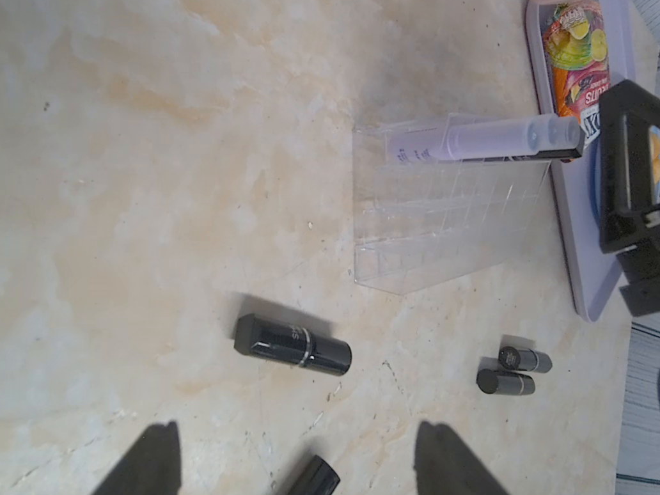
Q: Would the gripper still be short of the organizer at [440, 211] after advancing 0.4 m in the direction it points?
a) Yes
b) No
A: b
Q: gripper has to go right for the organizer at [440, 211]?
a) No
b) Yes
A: b
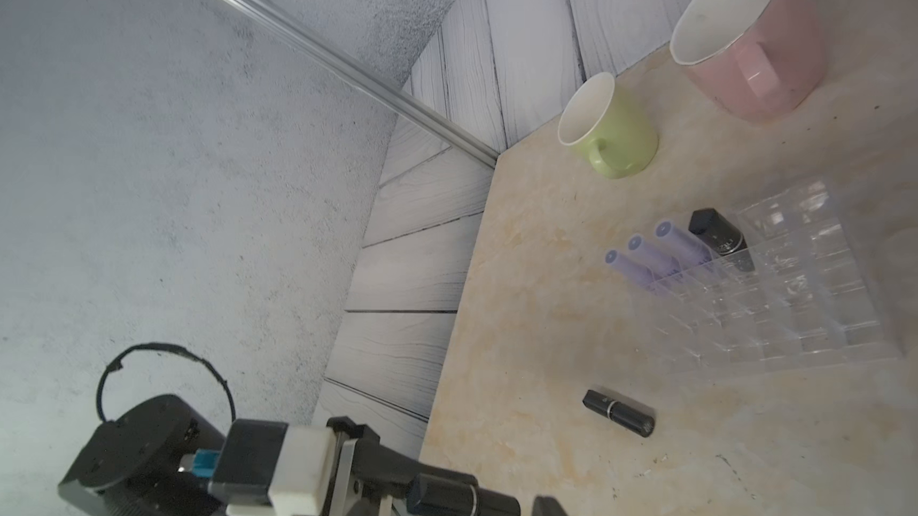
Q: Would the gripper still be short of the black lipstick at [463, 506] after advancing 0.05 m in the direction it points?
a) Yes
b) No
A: a
